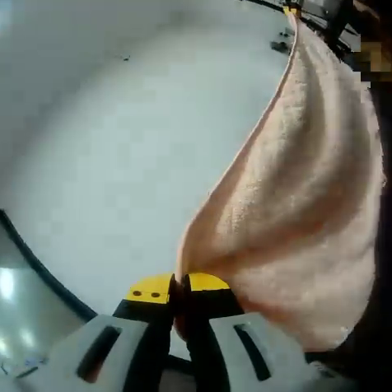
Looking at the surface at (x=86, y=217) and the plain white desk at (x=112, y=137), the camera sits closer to the surface at (x=86, y=217).
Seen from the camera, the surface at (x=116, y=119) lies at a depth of 874 millimetres.
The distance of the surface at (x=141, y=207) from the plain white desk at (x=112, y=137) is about 437 millimetres.
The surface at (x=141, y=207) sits 744 millimetres from the camera.
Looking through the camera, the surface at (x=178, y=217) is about 744 millimetres away.
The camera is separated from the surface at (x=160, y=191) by 770 millimetres.
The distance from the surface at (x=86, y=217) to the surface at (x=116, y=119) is 590 millimetres.
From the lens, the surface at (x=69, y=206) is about 712 millimetres away.
